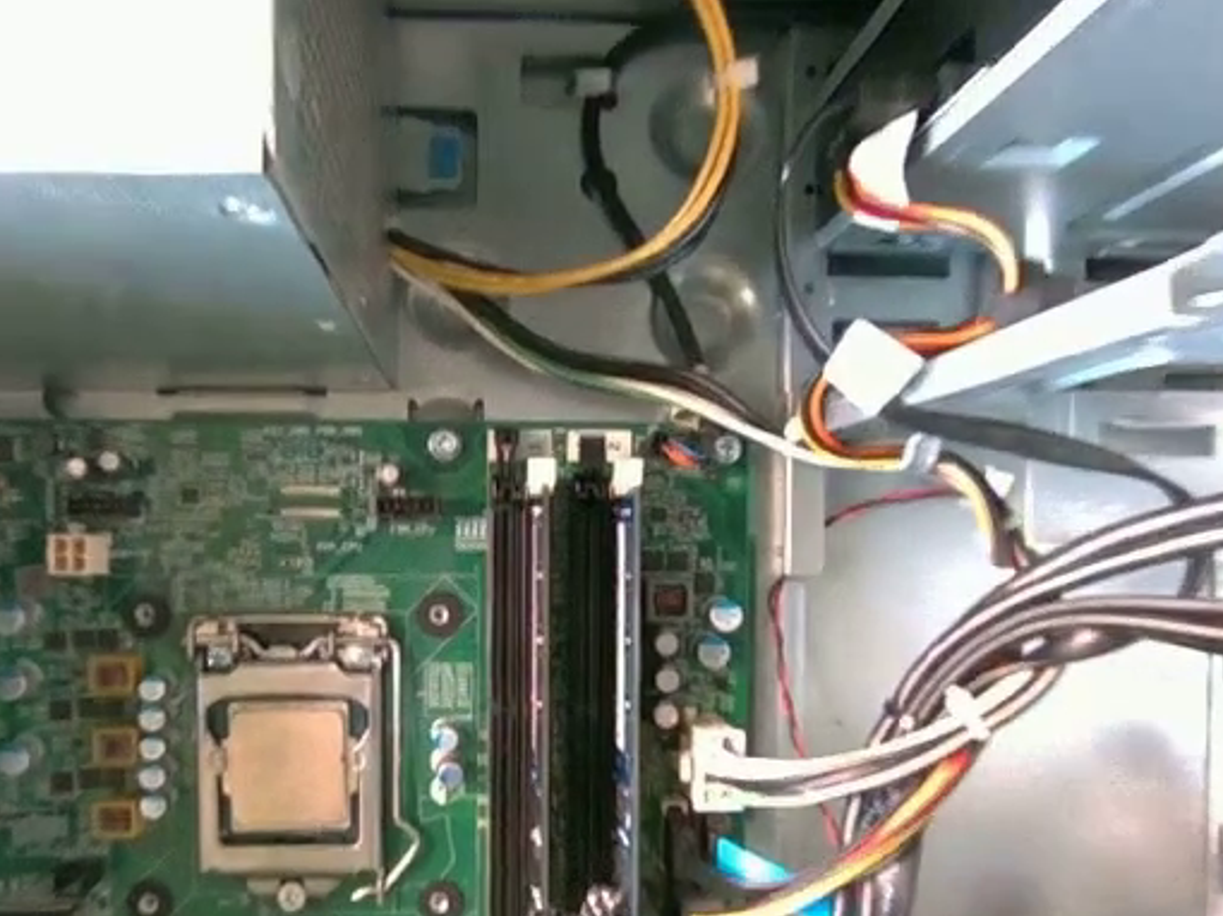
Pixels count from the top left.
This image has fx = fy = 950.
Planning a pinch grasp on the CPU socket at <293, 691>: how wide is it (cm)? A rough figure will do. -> Approx. 5 cm.
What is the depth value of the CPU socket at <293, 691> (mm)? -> Approx. 239 mm.
